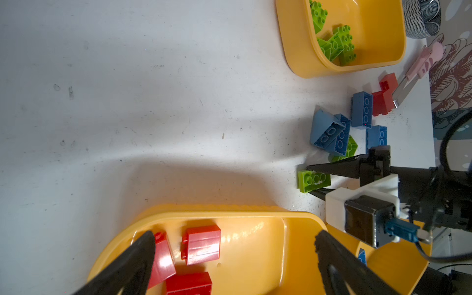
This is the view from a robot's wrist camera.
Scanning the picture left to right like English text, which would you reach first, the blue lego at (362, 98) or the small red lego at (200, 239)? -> the small red lego
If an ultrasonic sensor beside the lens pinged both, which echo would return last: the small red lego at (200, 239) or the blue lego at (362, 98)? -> the blue lego
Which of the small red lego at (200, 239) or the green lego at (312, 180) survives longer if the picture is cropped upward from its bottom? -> the green lego
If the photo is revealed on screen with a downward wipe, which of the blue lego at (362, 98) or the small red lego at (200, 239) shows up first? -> the blue lego
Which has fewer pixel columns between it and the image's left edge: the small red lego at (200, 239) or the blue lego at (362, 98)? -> the small red lego
